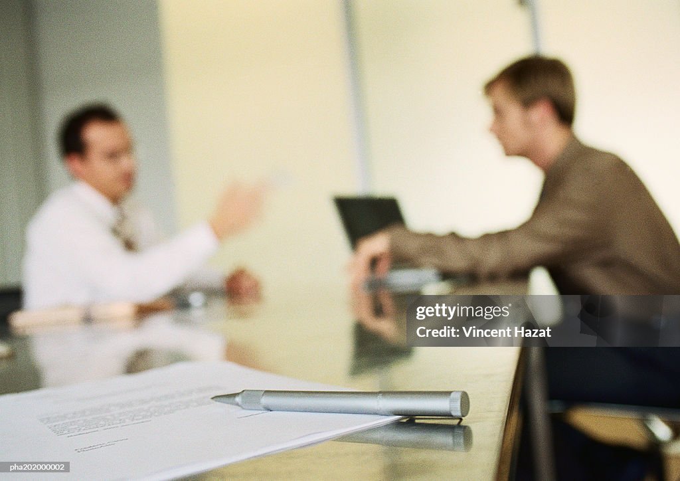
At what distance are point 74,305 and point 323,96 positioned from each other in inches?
78.9

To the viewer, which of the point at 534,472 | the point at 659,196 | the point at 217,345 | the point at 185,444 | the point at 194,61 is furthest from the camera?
the point at 194,61

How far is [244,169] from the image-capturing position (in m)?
3.31

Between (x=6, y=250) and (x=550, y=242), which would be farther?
(x=6, y=250)

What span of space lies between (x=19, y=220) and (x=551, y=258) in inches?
119

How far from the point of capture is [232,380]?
0.48 metres

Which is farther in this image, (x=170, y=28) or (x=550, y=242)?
(x=170, y=28)

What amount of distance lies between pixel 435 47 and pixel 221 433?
303 centimetres

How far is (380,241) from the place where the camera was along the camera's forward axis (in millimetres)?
1369

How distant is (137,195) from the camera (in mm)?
3307

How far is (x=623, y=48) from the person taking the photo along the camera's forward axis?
296 centimetres

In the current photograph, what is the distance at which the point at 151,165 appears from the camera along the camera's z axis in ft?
11.0

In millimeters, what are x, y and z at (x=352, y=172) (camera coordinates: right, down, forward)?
(63, -348, 3205)

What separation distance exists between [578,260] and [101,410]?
1.13m

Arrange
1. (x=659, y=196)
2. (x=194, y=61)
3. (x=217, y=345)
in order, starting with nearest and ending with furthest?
(x=217, y=345)
(x=659, y=196)
(x=194, y=61)

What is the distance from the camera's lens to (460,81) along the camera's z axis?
10.2 feet

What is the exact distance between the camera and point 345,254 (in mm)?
3223

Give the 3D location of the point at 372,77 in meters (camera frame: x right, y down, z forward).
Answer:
(0.17, -0.83, 3.18)

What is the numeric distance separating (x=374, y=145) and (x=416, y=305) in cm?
226

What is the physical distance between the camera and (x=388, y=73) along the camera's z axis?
124 inches

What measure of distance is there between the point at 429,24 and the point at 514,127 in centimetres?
182

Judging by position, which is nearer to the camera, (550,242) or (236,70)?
(550,242)

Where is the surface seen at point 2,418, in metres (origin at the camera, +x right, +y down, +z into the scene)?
(-0.22, 0.12, 0.41)
